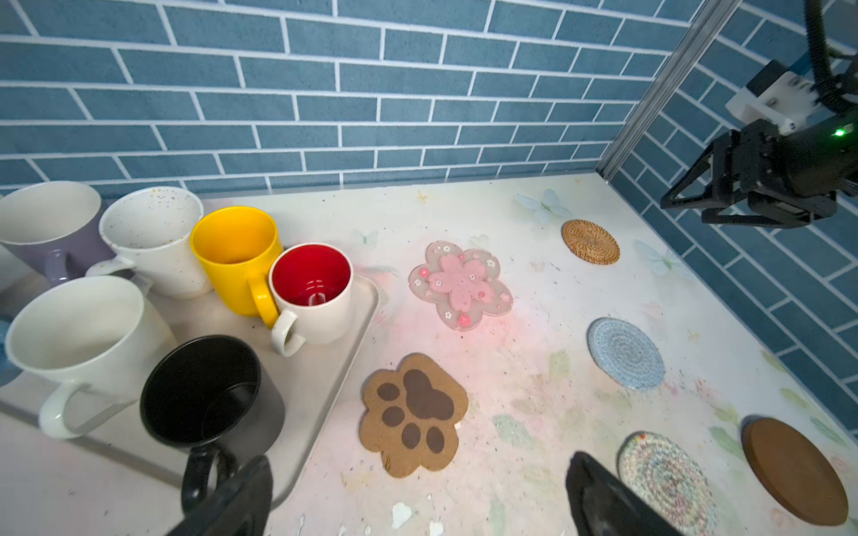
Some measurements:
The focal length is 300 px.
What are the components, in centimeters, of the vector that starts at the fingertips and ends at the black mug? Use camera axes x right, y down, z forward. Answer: (-20.8, 6.6, 20.7)
